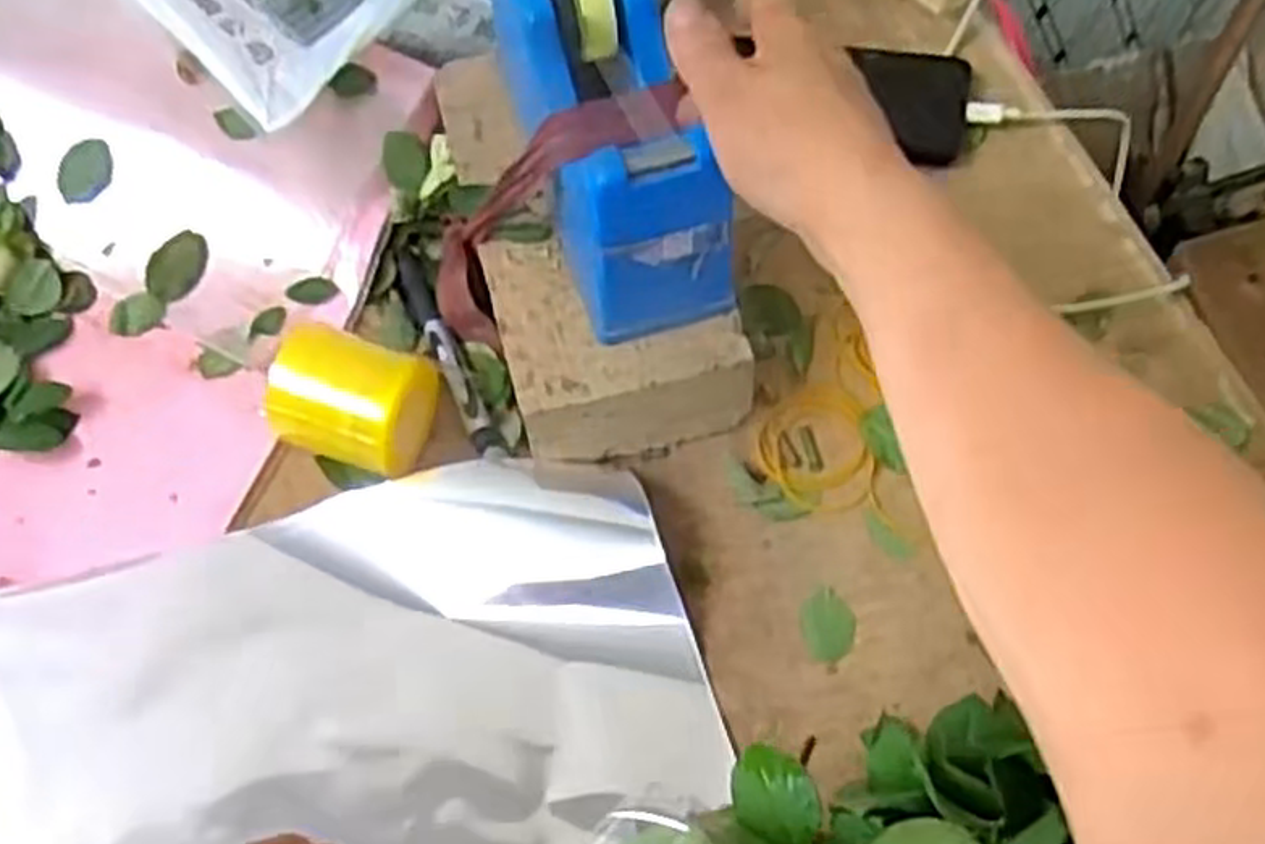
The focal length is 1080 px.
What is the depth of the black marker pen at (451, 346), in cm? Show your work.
Edges: (398, 250), (496, 459)
Actual size across the view ≈ 11.8 cm
Size in the image = sqrt((496 - 398)^2 + (459 - 250)^2) = 231 px
Distance from the camera = focal length * actual size / size in the image = 1080 * 11.8 / 231 = 55.2 cm
